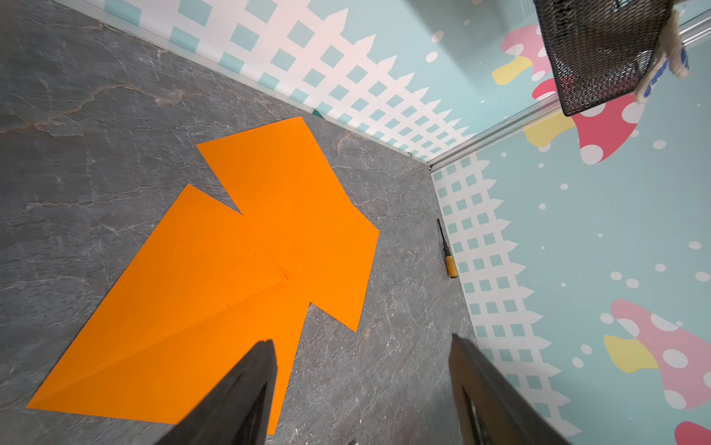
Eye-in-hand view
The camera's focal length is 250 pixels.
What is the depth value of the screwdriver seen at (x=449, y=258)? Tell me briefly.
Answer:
The camera is 67.7 centimeters from the screwdriver seen at (x=449, y=258).
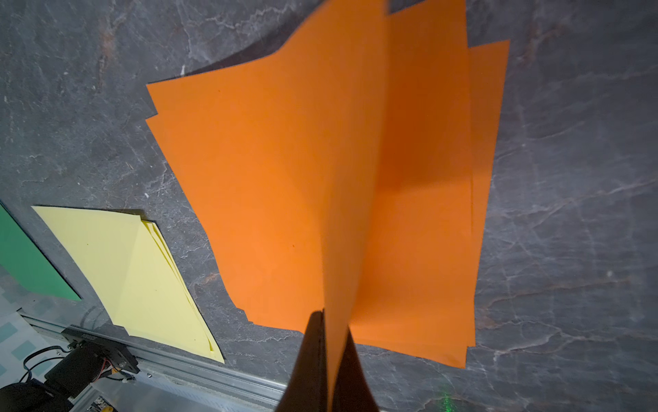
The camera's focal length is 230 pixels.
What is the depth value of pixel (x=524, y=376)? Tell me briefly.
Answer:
The camera is 15.6 centimeters from pixel (x=524, y=376).
